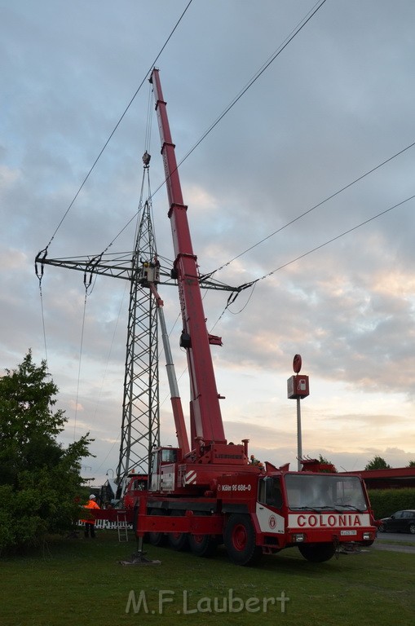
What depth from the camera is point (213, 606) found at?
7723 millimetres

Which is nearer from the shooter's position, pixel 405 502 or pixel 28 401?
pixel 28 401

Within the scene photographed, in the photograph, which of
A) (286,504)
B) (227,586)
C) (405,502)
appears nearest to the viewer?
(227,586)

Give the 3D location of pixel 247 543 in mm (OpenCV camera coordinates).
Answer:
(863, 4976, 12289)

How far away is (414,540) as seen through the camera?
2284 cm

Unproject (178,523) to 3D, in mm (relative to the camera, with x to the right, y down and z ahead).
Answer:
(-684, 4909, 13250)

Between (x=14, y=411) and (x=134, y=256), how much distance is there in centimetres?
1631

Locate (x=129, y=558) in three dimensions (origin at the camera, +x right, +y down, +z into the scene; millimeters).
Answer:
(-1805, 5668, 13117)

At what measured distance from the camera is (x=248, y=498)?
12398 millimetres

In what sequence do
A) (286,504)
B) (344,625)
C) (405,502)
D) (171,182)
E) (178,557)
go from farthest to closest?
(405,502) → (171,182) → (178,557) → (286,504) → (344,625)

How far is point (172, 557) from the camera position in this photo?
14297 mm

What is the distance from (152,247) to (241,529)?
2048 centimetres

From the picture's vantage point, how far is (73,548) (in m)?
15.1

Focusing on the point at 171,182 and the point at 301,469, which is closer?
the point at 301,469

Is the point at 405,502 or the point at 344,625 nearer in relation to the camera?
the point at 344,625

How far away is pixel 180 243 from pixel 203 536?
8849 mm

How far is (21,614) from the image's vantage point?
23.0 feet

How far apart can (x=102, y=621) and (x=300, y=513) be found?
5646 mm

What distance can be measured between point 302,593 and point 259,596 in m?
0.81

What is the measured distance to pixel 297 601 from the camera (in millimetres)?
8195

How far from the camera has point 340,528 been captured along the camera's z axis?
1184cm

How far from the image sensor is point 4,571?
35.2 ft

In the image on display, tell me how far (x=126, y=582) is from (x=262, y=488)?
144 inches
